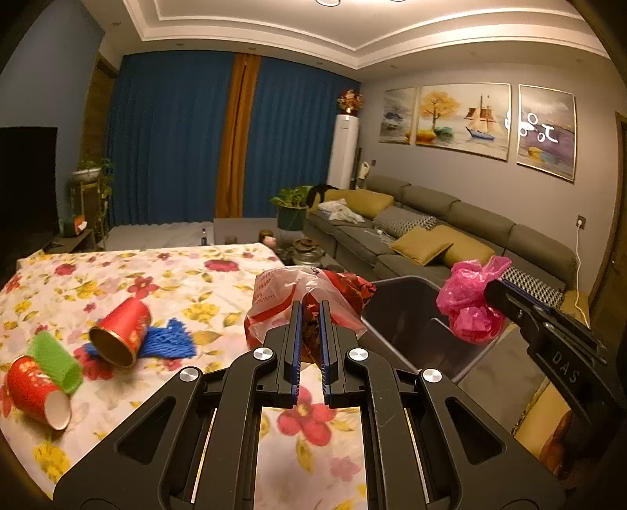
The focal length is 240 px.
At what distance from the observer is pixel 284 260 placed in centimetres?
120.4

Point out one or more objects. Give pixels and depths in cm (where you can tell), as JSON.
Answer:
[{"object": "pink bag", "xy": [468, 302], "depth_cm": 14.4}, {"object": "floral tablecloth", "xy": [116, 274], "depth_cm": 38.7}, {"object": "blue foam net", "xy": [169, 339]}, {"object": "grey sofa", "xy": [478, 217], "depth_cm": 166.4}, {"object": "green foam net", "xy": [55, 361]}, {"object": "bin", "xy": [407, 314], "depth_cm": 47.4}]

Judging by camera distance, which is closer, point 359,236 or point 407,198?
point 359,236

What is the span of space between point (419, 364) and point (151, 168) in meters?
3.302

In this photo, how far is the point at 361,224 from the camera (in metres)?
2.397

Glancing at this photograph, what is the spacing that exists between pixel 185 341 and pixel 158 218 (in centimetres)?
310.3

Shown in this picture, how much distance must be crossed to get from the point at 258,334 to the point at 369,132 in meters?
3.643

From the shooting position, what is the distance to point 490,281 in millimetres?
134

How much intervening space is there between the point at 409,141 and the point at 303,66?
1895mm

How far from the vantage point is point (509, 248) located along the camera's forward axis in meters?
1.403

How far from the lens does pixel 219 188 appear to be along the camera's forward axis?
2.963 meters

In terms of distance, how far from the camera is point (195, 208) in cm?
290.8

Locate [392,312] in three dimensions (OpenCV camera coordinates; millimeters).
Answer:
(166, 127, 457)

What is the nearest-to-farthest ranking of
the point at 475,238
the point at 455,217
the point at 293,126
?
the point at 475,238, the point at 455,217, the point at 293,126

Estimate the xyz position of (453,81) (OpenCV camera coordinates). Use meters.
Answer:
(1.555, -1.827, 1.748)

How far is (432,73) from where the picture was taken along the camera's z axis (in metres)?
1.971

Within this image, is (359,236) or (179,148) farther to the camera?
(179,148)

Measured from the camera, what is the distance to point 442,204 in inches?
78.92
